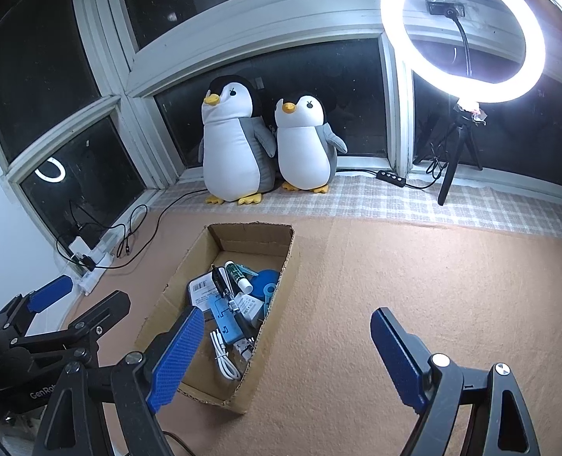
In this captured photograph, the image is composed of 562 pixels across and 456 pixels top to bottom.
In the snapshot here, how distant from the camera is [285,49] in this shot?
0.421 metres

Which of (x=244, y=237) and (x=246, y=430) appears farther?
(x=244, y=237)

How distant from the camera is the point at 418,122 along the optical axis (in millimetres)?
423

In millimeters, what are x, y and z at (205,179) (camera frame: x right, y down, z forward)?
(-184, -120, 565)

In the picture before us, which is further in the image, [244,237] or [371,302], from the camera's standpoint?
[244,237]

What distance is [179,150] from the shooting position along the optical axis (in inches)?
28.98

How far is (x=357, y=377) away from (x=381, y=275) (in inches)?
6.04

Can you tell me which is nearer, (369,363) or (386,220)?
(369,363)

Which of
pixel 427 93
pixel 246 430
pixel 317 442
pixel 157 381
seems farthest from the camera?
pixel 427 93

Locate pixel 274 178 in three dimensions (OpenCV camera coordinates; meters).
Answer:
(-0.016, -0.115, 0.554)

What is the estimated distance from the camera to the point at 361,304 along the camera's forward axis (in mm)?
299

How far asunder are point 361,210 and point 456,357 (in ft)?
1.022

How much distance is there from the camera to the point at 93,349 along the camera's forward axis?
8.4 centimetres

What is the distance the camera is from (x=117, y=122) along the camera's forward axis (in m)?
0.576

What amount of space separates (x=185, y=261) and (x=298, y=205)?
0.252 meters

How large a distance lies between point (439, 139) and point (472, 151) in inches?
4.97

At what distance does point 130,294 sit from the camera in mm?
422

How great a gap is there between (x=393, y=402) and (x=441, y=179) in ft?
1.559

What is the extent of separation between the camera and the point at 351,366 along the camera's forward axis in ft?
0.790

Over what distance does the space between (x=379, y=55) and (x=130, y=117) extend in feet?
2.286

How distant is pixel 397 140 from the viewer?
1.468 feet

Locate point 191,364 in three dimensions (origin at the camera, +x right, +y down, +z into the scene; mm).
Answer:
(-126, 187, 280)

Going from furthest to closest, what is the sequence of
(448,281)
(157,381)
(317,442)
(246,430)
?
(448,281) → (246,430) → (317,442) → (157,381)
